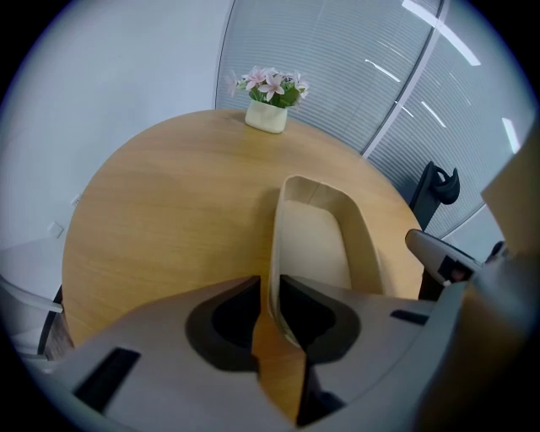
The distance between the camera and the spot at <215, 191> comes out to 17.2 centimetres.
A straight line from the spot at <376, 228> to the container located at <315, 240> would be 18.4 centimetres long.
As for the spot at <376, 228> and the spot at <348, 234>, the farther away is the spot at <376, 228>.
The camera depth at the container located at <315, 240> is 15.5 centimetres.
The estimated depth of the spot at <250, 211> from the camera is 16.8 centimetres.
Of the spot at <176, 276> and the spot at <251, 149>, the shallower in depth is the spot at <176, 276>.
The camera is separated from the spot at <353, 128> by 52.8 centimetres.
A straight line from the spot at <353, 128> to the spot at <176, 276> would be 86.7 centimetres long.
